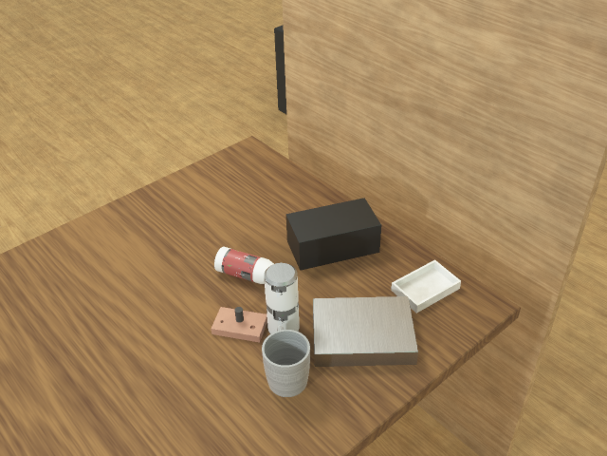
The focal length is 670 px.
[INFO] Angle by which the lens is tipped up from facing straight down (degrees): 50°
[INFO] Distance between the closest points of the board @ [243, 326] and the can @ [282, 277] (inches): 0.2 inches
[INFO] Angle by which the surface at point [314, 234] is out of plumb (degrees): 88°
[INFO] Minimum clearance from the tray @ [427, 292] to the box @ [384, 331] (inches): 0.3 inches
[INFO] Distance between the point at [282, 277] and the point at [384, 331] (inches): 7.6 inches
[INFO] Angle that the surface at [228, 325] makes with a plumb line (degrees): 88°
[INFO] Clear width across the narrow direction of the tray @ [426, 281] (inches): 2.4 inches
